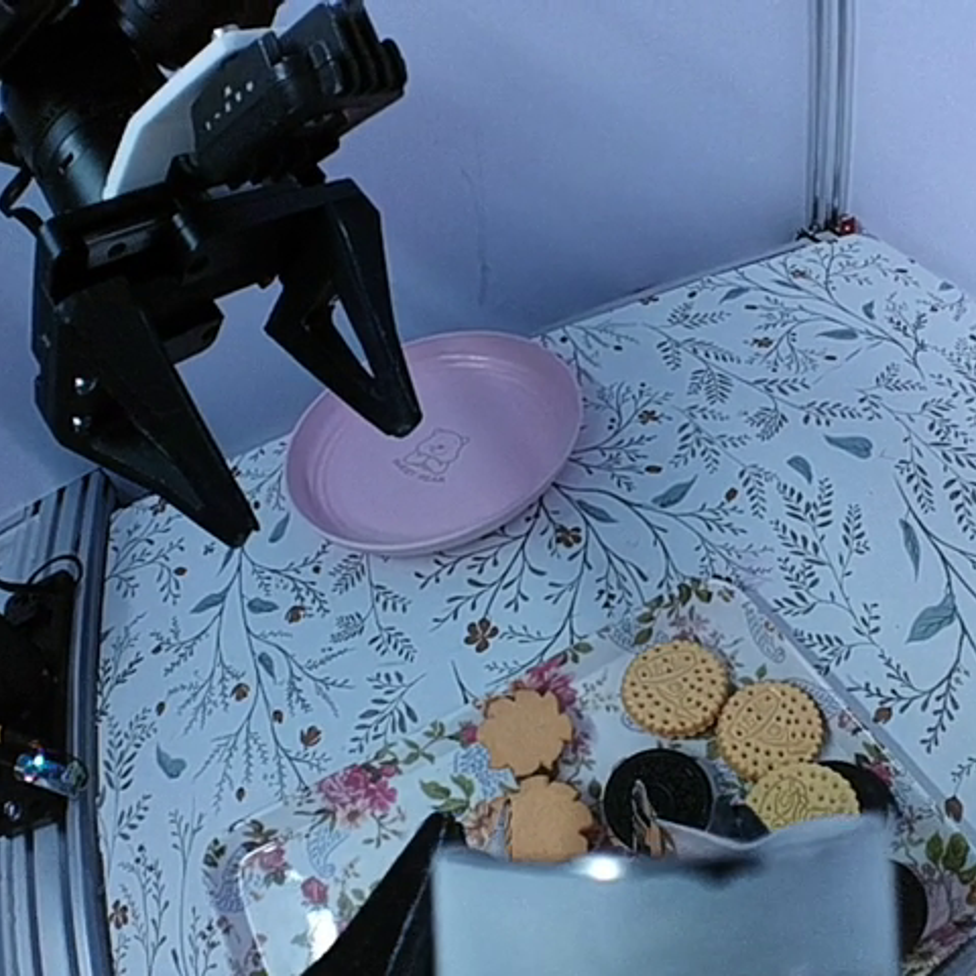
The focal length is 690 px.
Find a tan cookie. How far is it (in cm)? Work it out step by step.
Position in the image: (674, 682)
Edge pixels: (623, 689), (726, 689)
Apparent size = 726 − 623 = 103 px
Actual size ≈ 4.7 cm
Distance = focal length × actual size ÷ apparent size = 690 × 4.7 ÷ 103 = 31.5 cm
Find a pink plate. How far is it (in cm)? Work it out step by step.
Position in the image: (493, 442)
Edge pixels: (309, 519), (567, 369)
Apparent size = √((567 − 309)² + (519 − 369)²) = 298 px
Actual size ≈ 19.1 cm
Distance = focal length × actual size ÷ apparent size = 690 × 19.1 ÷ 298 = 44.2 cm
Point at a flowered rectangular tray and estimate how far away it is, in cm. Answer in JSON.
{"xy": [295, 869], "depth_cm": 26.8}
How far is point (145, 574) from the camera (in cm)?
41.2
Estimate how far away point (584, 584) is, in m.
0.365
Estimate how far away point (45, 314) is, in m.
0.152
